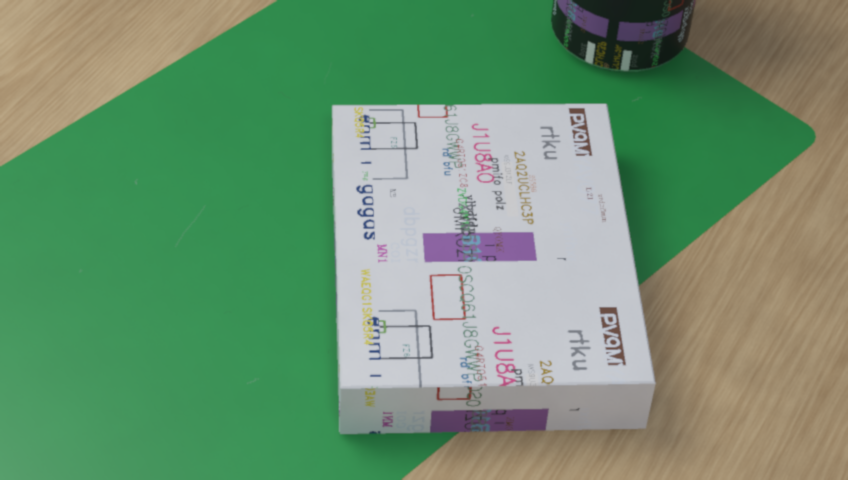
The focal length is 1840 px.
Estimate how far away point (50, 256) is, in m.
0.862
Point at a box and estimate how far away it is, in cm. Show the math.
Pixel: (484, 271)
Edge pixels: (335, 270), (634, 264)
Span in the image = √((634 - 335)² + (270 - 264)²) = 299 px
Actual span ≈ 13.4 cm
Distance from the camera = focal length × actual span / span in the image = 1840 × 13.4 / 299 = 82.5 cm
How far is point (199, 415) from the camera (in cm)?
80.4
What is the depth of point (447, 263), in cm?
82.5
